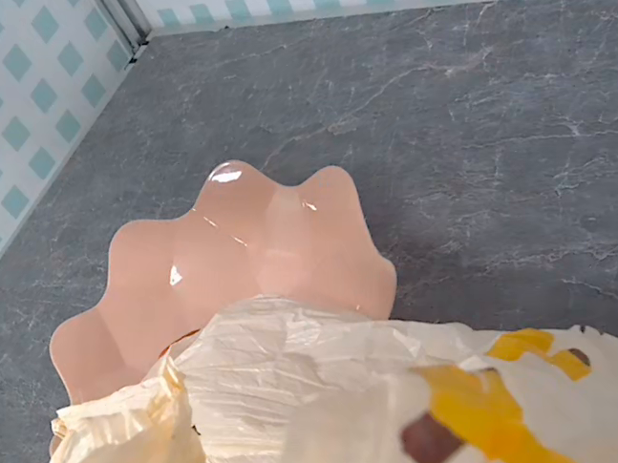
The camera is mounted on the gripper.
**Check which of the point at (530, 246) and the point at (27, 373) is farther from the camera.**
The point at (27, 373)

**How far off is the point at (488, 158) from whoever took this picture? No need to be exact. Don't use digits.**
Forty-eight centimetres

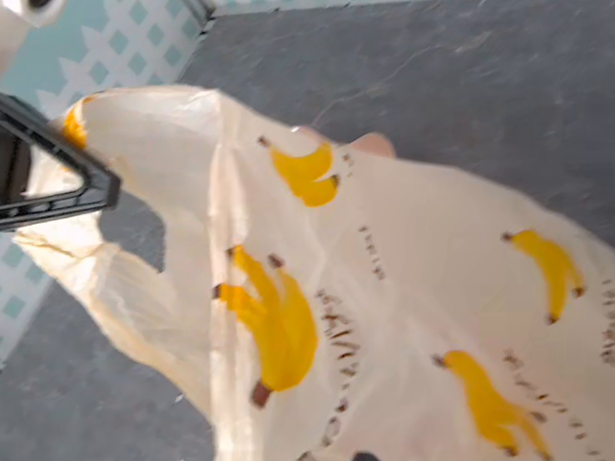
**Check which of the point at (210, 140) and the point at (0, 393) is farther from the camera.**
The point at (0, 393)

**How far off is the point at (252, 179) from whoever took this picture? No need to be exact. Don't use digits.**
Twenty-four centimetres

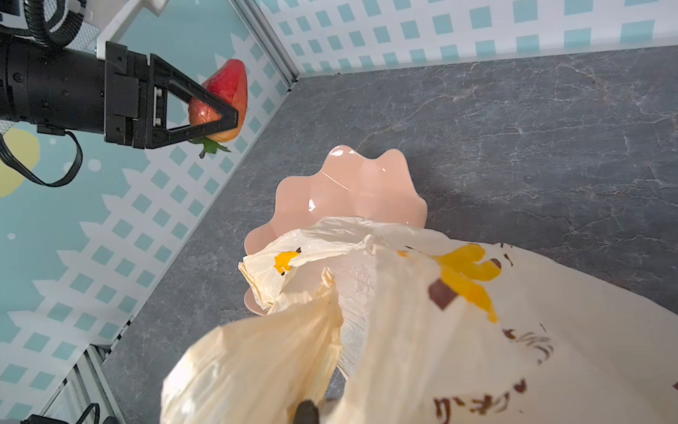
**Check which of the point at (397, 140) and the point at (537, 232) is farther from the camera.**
The point at (397, 140)

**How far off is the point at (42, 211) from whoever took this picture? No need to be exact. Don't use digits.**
Fifty-six centimetres

